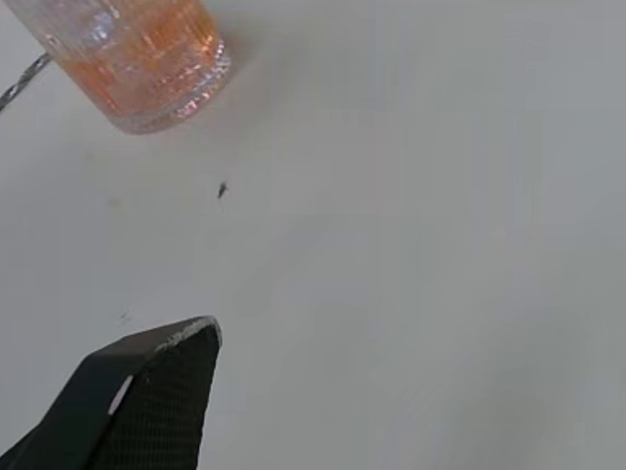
Question: What's the z-distance of the spot at x=214, y=222 from the camera in cm? Return JSON.
Answer: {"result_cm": 25.9}

Question: What's the z-distance of the spot at x=188, y=0 from the camera in cm? Return JSON.
Answer: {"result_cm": 28.3}

Question: What's the z-distance of the spot at x=533, y=428 from the camera in cm? Return JSON.
Answer: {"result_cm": 15.9}

Question: What's the z-distance of the spot at x=255, y=118 from the camera in cm? Return JSON.
Answer: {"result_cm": 28.9}

Question: What's the z-distance of the spot at x=131, y=95 from the camera in cm? Return JSON.
Answer: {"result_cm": 28.6}

Question: What's the z-distance of the spot at x=528, y=433 from the camera in cm? Return JSON.
Answer: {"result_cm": 15.9}

Question: Work out how far the spot at x=97, y=418 is from the camera's viewpoint. Answer in cm. Return JSON.
Answer: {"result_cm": 6.6}

Question: Between the spot at x=188, y=0 and the spot at x=97, y=418, what's the distance in cm? Return JSON.
Answer: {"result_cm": 24.8}

